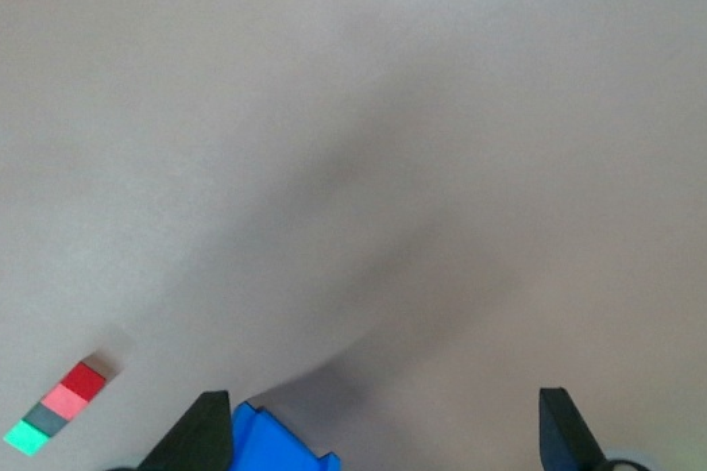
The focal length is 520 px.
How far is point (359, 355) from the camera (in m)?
0.562
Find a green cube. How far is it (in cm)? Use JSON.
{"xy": [22, 437], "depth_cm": 53.9}
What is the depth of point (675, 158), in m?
0.485
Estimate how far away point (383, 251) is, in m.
0.517
